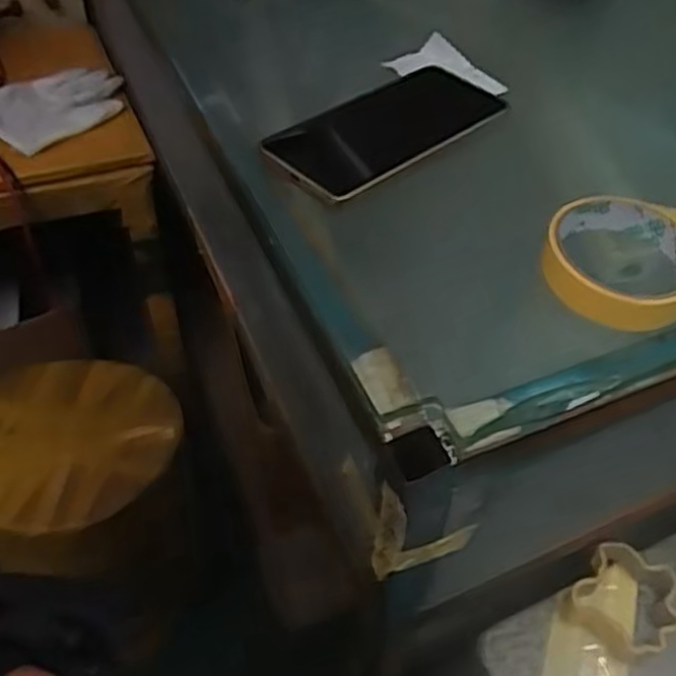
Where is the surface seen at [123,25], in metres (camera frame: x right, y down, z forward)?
(-0.252, -0.376, 0.923)

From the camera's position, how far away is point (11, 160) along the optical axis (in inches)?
30.20

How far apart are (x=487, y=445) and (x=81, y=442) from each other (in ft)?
1.939

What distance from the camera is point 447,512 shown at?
35.5 centimetres

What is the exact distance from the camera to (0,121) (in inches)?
29.65

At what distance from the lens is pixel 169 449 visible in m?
0.802

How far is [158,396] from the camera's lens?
0.843 metres

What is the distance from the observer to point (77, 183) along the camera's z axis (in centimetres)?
76.7

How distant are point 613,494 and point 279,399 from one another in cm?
24.1

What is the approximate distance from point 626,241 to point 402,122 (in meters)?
0.186

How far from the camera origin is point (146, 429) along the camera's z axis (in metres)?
0.818

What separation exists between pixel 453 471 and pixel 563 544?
0.610 ft

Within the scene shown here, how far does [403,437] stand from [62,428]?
1.947 ft

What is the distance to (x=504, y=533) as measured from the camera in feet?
1.380

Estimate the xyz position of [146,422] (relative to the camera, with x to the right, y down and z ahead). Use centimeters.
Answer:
(-19.9, 9.0, 82.4)

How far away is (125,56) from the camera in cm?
96.0

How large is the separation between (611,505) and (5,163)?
0.634 metres

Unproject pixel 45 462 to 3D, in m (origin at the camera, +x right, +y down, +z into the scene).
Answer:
(-0.293, 0.127, 0.800)
